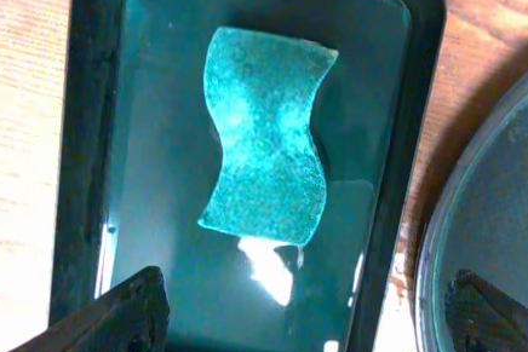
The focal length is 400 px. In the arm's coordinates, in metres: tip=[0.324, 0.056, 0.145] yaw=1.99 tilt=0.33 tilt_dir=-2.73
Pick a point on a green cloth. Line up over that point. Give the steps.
Green cloth: at (268, 139)
Going straight down, the gripper lands at: (304, 182)
Gap right in the image: about -0.020 m
Gap up in the image: about 0.024 m
Image right, in the arm's axes = (cos(yaw), sin(yaw)) = (cos(1.99), sin(1.99)) = (-0.407, 0.913)
Image up, in the arm's axes = (-sin(yaw), cos(yaw)) = (-0.913, -0.407)
Move = gap right * image right + gap up * image up = -0.020 * (-0.407, 0.913) + 0.024 * (-0.913, -0.407) = (-0.014, -0.028) m
Target = tip + move = (0.324, 0.056) + (-0.014, -0.028) = (0.310, 0.028) m
Length of the move = sqrt((-0.014)^2 + (-0.028)^2) = 0.031 m
Already lined up (within 0.02 m)? 0.031 >= 0.02, so no
